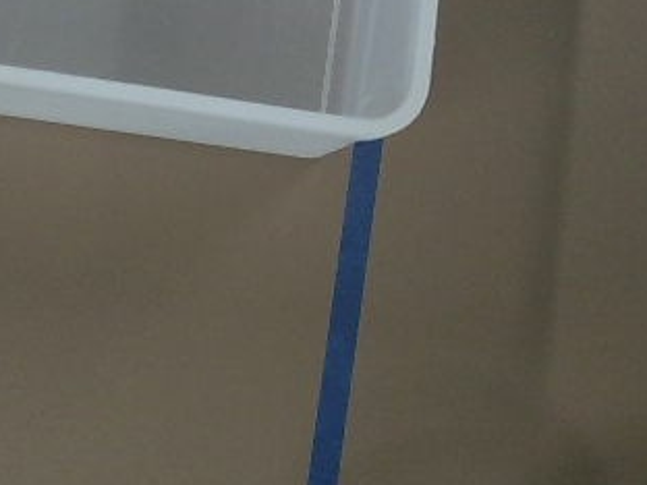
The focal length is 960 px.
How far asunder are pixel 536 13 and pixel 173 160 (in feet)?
0.45

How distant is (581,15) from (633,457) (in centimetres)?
15.3

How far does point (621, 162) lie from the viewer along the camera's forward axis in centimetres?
33.8

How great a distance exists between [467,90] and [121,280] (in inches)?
5.30

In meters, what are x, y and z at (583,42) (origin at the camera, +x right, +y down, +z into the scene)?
(0.091, -0.070, 0.339)

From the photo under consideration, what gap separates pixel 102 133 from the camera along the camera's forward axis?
0.32 meters

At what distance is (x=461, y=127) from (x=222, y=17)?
0.296ft

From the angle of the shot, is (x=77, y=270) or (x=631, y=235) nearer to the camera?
(x=77, y=270)

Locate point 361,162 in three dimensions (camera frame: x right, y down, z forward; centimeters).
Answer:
(1.3, -2.7, 32.8)

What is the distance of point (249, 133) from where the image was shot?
0.26m

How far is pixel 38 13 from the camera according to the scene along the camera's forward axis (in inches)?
12.56

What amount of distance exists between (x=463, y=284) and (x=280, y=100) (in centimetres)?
8.8

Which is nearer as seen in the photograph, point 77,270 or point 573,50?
point 77,270

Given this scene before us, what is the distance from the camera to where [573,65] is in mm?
338

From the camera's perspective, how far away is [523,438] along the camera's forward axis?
32.7 centimetres

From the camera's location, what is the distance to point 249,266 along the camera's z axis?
1.053 ft

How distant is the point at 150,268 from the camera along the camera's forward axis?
317 mm

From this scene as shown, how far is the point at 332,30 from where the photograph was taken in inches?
12.99

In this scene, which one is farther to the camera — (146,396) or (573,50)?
(573,50)

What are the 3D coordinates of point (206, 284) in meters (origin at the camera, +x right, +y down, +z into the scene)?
(-0.039, 0.014, 0.319)

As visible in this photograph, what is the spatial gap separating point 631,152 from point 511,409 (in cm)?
9.8
